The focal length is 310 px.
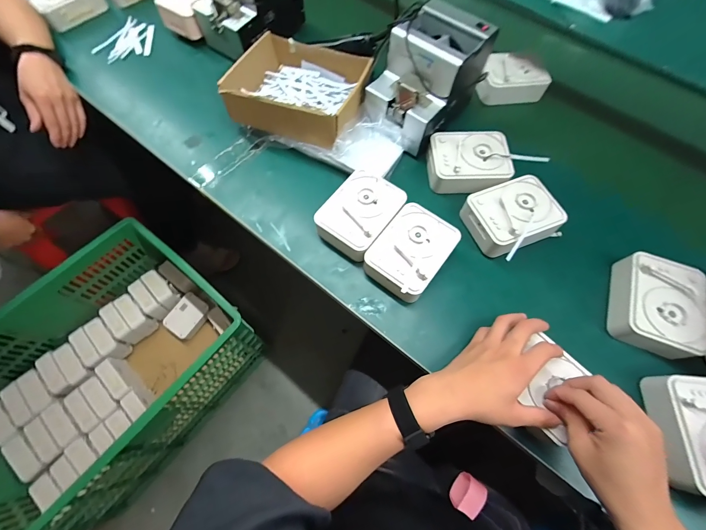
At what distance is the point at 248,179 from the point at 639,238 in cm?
110.2

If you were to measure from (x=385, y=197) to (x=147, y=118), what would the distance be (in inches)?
19.37

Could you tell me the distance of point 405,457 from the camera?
52.0cm

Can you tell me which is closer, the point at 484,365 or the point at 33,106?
the point at 484,365

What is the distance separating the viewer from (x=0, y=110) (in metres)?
0.717

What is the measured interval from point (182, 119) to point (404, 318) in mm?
561

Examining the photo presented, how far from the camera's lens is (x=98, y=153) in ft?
2.649

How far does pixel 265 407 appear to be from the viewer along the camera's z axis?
1031 millimetres

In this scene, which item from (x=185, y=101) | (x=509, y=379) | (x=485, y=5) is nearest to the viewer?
(x=509, y=379)

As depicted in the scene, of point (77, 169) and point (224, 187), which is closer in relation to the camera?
point (224, 187)

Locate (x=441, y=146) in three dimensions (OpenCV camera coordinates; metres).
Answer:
(0.147, -0.196, 0.522)

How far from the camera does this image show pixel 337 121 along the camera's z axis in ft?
1.592

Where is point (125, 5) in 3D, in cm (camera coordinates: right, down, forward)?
(-52.3, -59.4, 72.1)

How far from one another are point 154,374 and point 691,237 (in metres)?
1.556

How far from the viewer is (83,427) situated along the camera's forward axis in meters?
0.831

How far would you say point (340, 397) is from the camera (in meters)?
0.585

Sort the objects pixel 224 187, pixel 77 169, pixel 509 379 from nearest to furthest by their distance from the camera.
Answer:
pixel 509 379, pixel 224 187, pixel 77 169

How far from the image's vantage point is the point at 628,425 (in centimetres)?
29.2

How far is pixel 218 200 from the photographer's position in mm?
529

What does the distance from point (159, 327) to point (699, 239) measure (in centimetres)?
154.0

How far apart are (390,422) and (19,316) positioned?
1.012 m

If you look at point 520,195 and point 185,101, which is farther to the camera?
point 185,101

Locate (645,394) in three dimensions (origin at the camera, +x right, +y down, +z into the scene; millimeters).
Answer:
(385, 171, 414)
